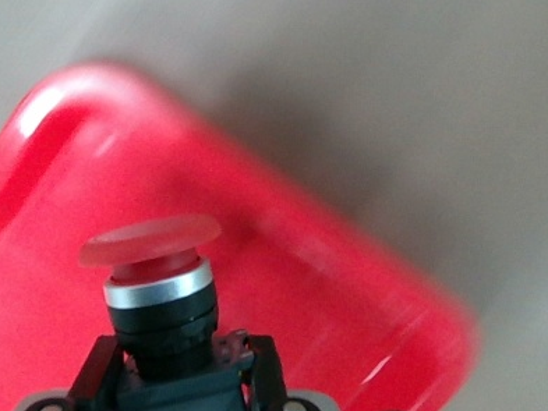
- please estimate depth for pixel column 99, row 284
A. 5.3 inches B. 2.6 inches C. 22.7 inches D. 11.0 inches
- D. 11.0 inches
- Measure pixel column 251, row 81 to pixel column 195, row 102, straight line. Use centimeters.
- 2.9 centimeters
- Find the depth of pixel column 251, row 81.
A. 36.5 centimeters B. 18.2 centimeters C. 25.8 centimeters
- C. 25.8 centimeters
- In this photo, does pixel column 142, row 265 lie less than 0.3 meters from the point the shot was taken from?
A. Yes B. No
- A. Yes
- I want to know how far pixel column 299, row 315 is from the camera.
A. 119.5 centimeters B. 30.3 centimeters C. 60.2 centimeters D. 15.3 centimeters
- B. 30.3 centimeters
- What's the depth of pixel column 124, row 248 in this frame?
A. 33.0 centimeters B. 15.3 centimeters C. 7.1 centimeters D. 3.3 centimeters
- B. 15.3 centimeters
